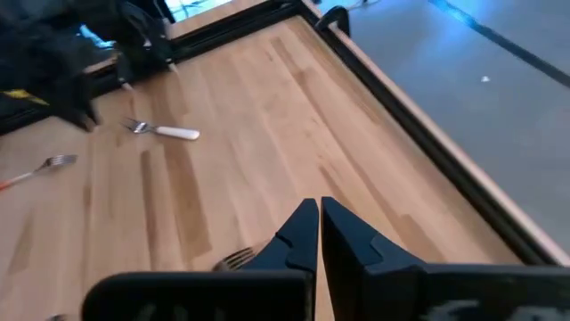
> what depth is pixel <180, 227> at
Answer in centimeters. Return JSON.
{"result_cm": 41}
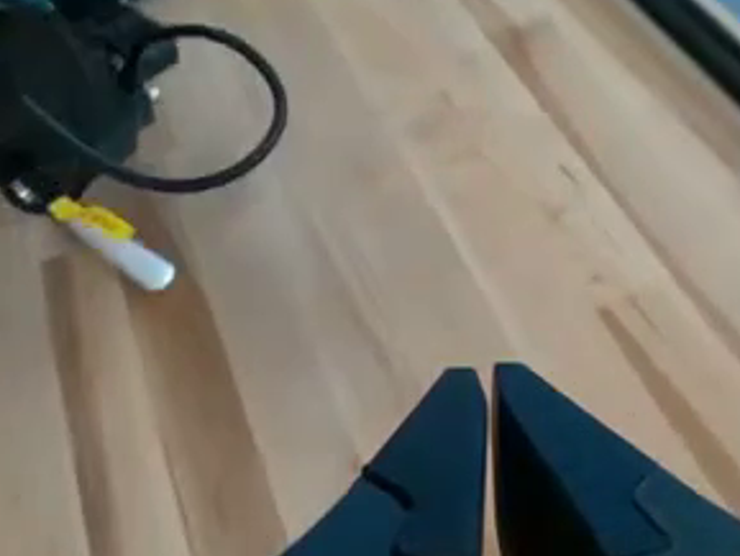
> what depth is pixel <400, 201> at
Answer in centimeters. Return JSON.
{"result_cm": 47}
